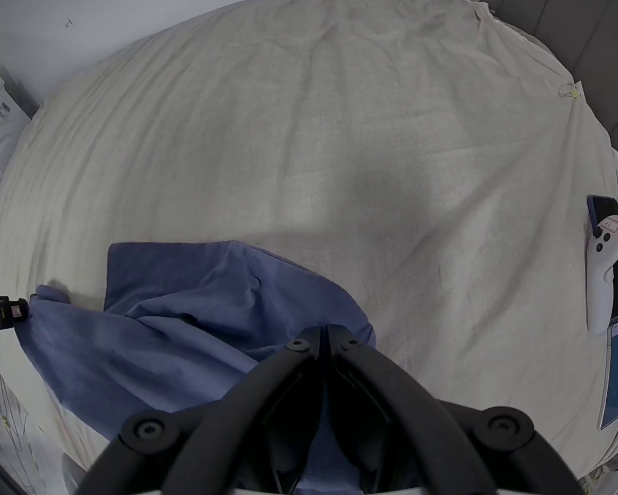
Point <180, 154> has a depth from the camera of 27 cm.
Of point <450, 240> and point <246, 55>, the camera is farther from point <246, 55>.
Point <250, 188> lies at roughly 24 cm from the camera.
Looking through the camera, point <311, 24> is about 34 cm away.
